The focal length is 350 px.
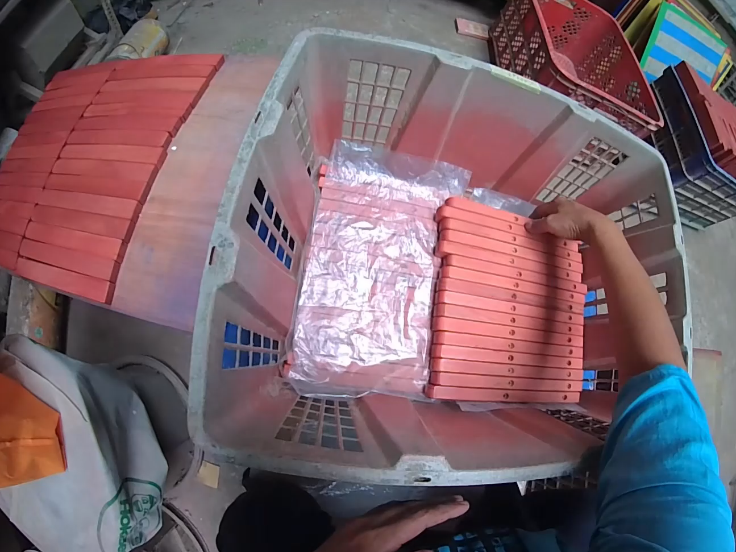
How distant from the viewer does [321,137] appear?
1.456 feet

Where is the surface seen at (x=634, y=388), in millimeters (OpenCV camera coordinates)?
(221, 92, 218)

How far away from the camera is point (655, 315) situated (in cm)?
24.5

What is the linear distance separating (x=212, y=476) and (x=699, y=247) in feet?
5.995

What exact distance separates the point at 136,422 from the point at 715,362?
3.842ft

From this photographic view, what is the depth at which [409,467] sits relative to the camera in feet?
0.697

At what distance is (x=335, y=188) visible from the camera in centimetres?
46.0

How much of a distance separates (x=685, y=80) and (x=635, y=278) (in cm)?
94.5

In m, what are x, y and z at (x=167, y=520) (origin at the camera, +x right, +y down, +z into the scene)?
(-0.471, 0.504, 0.528)

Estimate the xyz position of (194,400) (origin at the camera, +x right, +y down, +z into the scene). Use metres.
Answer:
(-0.120, 0.079, 0.204)

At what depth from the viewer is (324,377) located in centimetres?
38.9

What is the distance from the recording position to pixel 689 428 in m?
0.154

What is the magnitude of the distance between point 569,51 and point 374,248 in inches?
50.63

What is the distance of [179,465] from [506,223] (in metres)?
0.765

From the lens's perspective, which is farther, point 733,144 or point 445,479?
point 733,144

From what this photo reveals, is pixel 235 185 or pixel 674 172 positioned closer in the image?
pixel 235 185

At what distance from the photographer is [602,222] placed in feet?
1.110

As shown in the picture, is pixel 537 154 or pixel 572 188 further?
pixel 572 188

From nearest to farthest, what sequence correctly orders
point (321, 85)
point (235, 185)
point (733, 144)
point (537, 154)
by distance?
point (235, 185) < point (321, 85) < point (537, 154) < point (733, 144)

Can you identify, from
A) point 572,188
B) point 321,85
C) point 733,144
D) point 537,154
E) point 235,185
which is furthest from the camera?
point 733,144

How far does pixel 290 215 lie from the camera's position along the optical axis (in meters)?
0.382

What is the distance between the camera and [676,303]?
29.9cm

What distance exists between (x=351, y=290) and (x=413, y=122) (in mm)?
219
